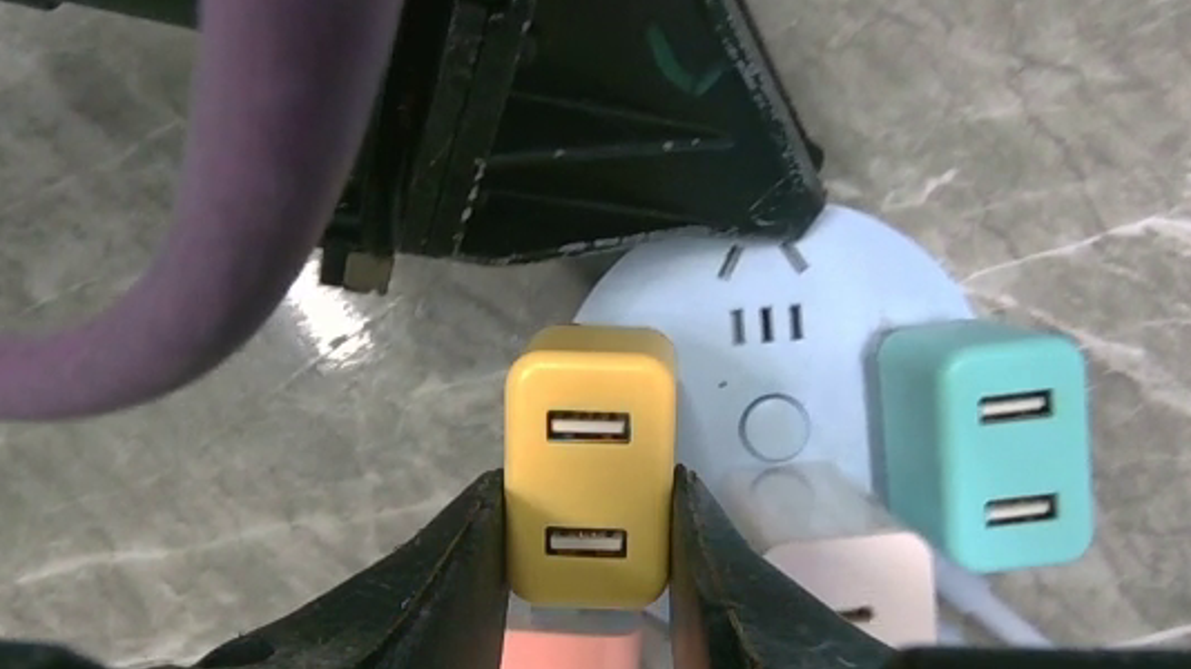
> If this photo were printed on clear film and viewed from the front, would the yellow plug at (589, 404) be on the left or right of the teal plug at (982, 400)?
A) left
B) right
A) left
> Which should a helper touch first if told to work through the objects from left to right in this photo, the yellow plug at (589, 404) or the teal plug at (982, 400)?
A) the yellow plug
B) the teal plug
A) the yellow plug
